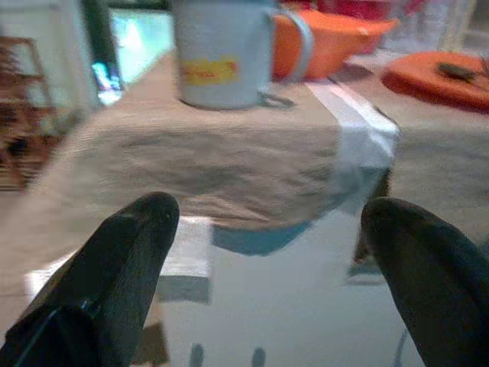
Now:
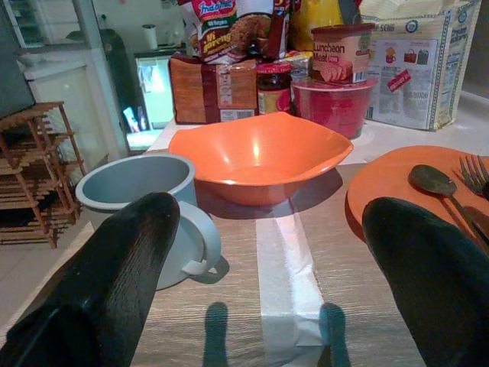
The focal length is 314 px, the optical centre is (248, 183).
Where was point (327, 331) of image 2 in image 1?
[392, 147]
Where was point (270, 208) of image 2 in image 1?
[314, 80]
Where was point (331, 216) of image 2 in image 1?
[374, 86]
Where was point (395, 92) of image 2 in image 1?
[409, 16]
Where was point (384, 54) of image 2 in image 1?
out of view
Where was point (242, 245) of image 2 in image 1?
[300, 94]
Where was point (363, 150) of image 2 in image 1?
[381, 61]
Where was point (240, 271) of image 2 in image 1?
[307, 105]
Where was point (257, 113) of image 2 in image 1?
hidden
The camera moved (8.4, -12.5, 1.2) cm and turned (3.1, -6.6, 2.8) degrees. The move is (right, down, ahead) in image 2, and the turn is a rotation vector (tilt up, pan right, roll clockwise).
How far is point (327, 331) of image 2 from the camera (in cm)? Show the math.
In image 1: (392, 147)
Lens distortion: small
Without the rotation = (392, 147) rotated by (-3.1, 6.6, -2.8) degrees = (436, 154)
Disparity in y = 154 - 331 = -177 px
Pixels from centre = 154 - 183 = -29 px
Depth = (focal length * move down - pixels from centre * move ahead) / disparity = (314 * (-12.5) - (-29) * 1.2) / (-177) = (-3925 - (-34.8)) / (-177) = -3890.2 / (-177) = 22.0 cm
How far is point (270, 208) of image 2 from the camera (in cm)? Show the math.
In image 1: (314, 80)
Lens distortion: small
Without the rotation = (314, 80) rotated by (-3.1, 6.6, -2.8) degrees = (347, 92)
Disparity in y = 92 - 208 = -116 px
Pixels from centre = 92 - 183 = -91 px
Depth = (focal length * move down - pixels from centre * move ahead) / disparity = (314 * (-12.5) - (-91) * 1.2) / (-116) = (-3925 - (-109.2)) / (-116) = -3815.8 / (-116) = 32.9 cm
